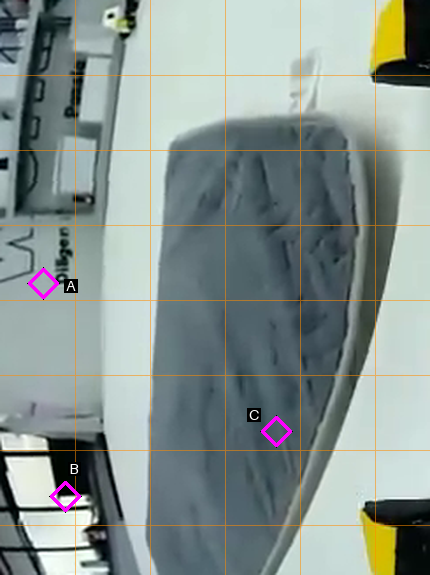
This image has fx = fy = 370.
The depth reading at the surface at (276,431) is 0.2 m.
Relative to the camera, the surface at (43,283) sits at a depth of 2.7 m.
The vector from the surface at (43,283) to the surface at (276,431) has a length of 2.9 m.
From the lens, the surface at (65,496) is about 3.8 m away.
